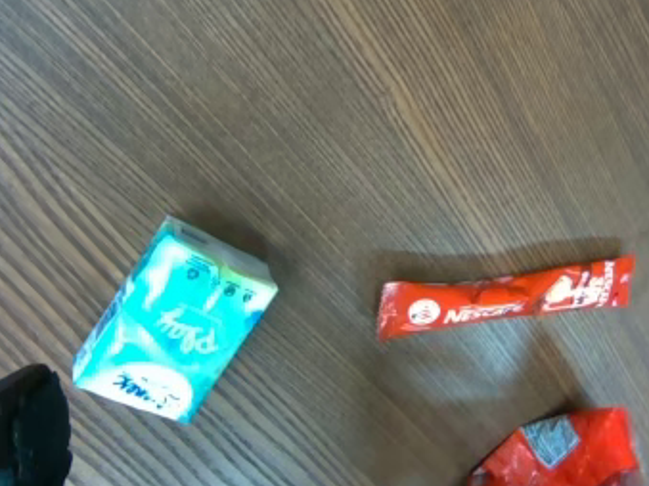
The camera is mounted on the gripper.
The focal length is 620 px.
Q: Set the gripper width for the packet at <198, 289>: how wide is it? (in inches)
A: Best guess: 2.1 inches.
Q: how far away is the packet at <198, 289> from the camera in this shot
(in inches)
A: It's about 9.6 inches away.
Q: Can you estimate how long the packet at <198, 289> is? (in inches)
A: Somewhere around 2.9 inches.
